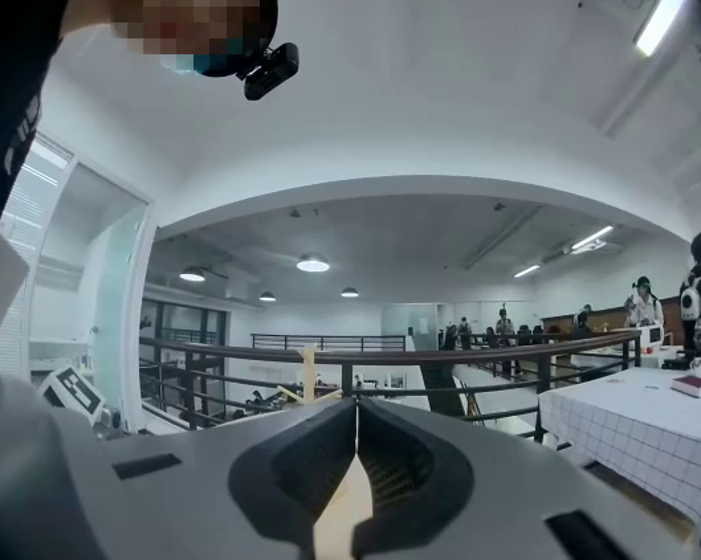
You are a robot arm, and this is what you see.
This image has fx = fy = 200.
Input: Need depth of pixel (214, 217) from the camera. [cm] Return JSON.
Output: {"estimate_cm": 166.0}
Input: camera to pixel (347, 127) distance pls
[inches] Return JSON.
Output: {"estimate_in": 58.7}
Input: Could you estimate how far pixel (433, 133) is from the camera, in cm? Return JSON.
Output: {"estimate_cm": 135.3}
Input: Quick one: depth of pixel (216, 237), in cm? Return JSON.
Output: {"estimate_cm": 436.6}
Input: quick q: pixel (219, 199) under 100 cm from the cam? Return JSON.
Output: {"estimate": false}
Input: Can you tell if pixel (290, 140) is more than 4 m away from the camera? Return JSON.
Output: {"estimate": false}
